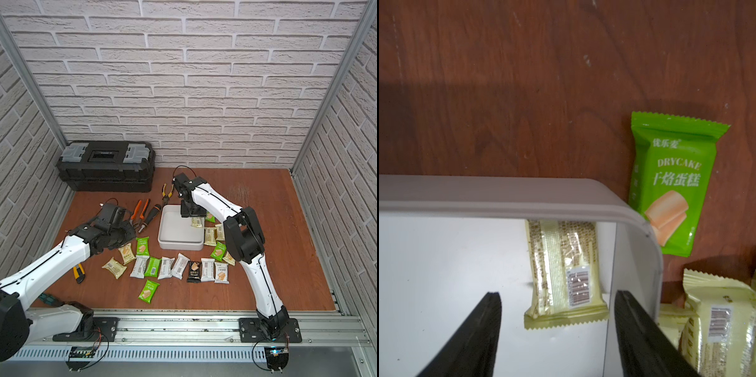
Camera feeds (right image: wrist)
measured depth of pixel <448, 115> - 12 centimeters.
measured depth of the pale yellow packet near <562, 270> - 13 centimeters.
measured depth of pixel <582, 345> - 16 centimeters.
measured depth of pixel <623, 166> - 14 centimeters.
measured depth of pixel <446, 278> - 14 centimeters.
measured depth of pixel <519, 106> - 12 centimeters.
